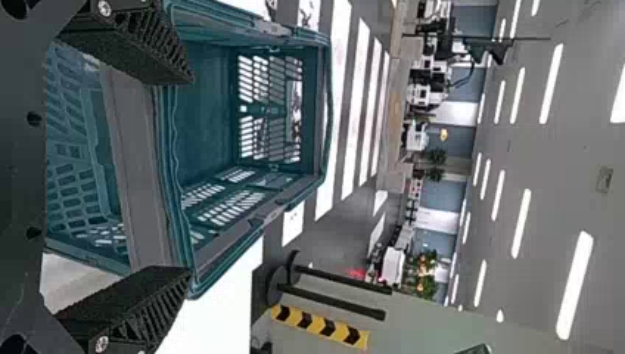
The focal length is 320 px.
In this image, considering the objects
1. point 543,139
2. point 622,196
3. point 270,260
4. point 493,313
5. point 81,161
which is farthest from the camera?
point 493,313

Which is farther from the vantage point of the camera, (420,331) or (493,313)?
(493,313)

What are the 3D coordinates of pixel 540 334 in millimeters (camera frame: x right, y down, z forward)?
(1839, 1284, 2559)

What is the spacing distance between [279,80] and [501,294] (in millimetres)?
7137

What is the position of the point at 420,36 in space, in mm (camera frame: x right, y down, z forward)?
(2036, -2629, 5991)

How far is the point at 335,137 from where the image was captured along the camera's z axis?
3539mm

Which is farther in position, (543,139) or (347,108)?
(543,139)

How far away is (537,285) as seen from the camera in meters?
4.480

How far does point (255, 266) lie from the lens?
2247mm

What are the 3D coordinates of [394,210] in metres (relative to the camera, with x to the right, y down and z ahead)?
(2.737, 1.165, 10.737)

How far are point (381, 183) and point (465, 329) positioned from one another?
4251mm

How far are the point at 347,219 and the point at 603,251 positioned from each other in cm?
278.2

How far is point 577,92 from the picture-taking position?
4166mm

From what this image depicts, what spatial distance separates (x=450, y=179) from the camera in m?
13.791

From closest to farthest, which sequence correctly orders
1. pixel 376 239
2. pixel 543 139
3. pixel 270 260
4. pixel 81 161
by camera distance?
pixel 81 161, pixel 270 260, pixel 543 139, pixel 376 239

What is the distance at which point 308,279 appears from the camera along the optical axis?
3.159 metres

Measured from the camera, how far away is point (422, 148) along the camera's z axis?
909.6 centimetres

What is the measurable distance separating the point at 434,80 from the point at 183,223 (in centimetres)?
959.2

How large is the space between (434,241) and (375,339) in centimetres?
1304.2

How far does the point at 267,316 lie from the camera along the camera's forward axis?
254.3 cm

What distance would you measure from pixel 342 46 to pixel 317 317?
2.577 meters

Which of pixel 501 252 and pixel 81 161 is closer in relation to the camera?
pixel 81 161

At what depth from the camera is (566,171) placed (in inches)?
161.08
